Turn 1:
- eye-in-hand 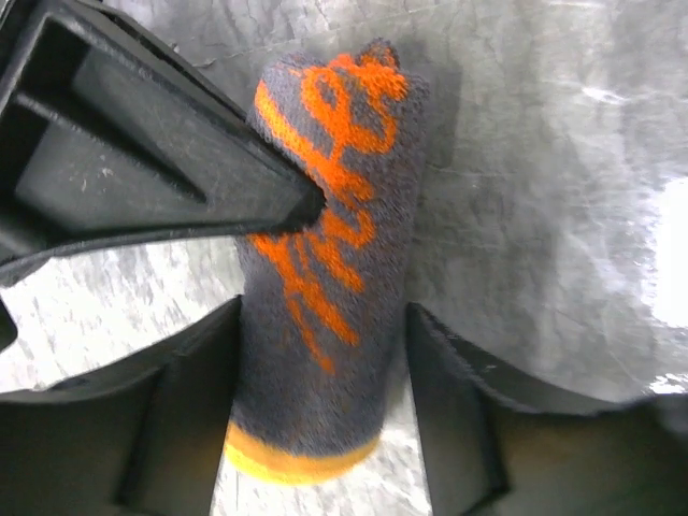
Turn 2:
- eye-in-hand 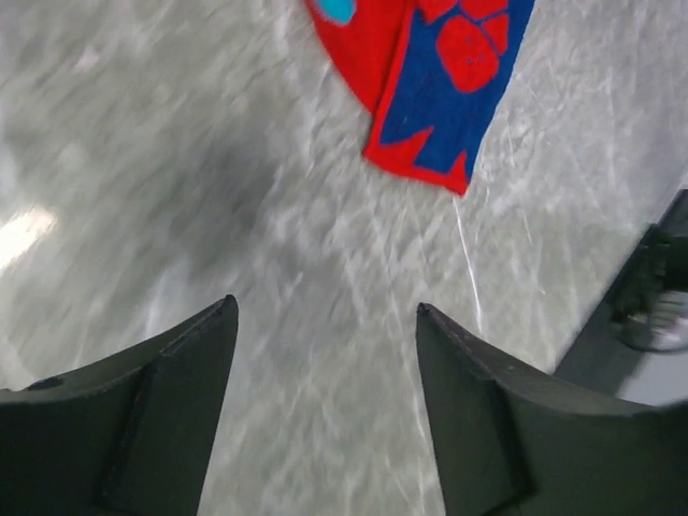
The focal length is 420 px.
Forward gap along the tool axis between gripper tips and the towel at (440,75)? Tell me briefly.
207 mm ahead.
